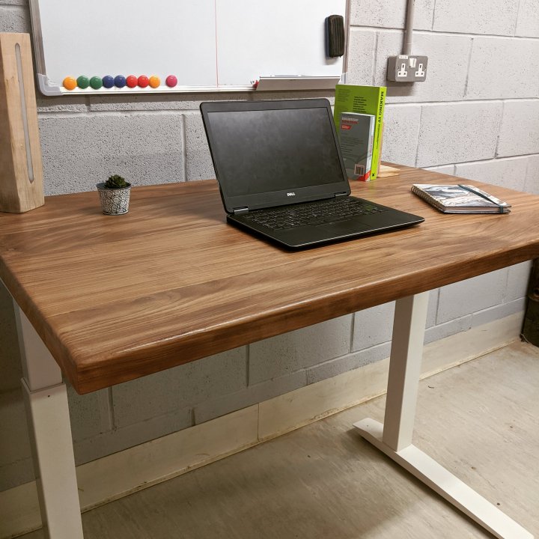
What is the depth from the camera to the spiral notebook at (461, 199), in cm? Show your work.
Edges: (411, 187), (510, 210)
Actual size across the line of sight ≈ 20.9 cm
Size in the image = √((510 - 411)² + (210 - 187)²) = 102 px
Focal length ≈ 570 px
Distance = focal length × actual size / size in the image = 570 × 20.9 / 102 = 116.8 cm
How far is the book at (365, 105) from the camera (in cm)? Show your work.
Edges: (369, 85), (362, 180)
Actual size across the line of sight ≈ 23.0 cm
Size in the image = √((369 - 362)² + (180 - 85)²) = 95 px
Distance = focal length × actual size / size in the image = 570 × 23.0 / 95 = 138.0 cm
